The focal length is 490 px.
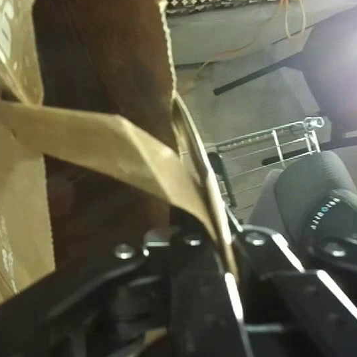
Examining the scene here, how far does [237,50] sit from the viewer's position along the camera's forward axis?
203.0 centimetres

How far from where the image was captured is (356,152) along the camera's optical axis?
2.573 meters

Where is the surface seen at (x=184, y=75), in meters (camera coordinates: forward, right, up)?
(2.122, 0.020, 0.444)

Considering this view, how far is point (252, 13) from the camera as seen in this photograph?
5.452 feet

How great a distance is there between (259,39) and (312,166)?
114.7 cm

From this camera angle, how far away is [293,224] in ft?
2.879

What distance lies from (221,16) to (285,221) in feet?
3.035

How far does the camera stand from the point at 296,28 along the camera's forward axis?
1.843m

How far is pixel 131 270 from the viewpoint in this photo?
0.120 meters

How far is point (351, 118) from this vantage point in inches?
73.57

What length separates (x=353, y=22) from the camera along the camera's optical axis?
1.784 m

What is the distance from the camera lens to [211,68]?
7.225 feet

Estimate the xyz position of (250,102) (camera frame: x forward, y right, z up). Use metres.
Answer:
(2.291, 0.319, 0.346)

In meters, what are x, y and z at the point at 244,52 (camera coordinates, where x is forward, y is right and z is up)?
(2.080, 0.265, 0.522)

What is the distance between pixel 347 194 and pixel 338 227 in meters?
0.072
